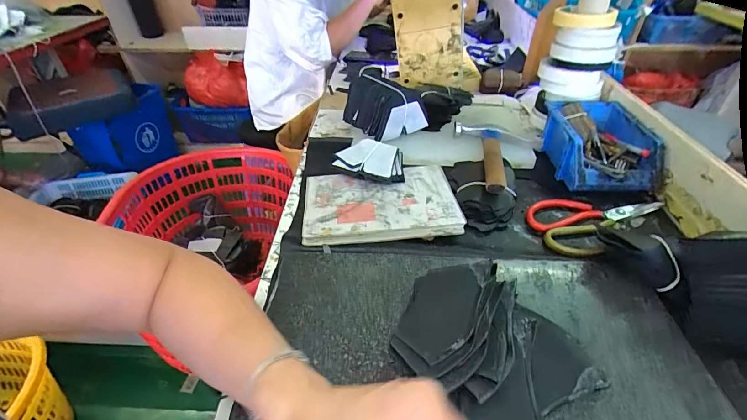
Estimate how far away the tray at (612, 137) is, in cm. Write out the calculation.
Edge pixels: (541, 146), (664, 146)
True size ~ 18.6 cm
Apparent size = 664 - 541 = 123 px
Focal length ~ 370 px
Depth = focal length * true size / apparent size = 370 * 18.6 / 123 = 56.0 cm
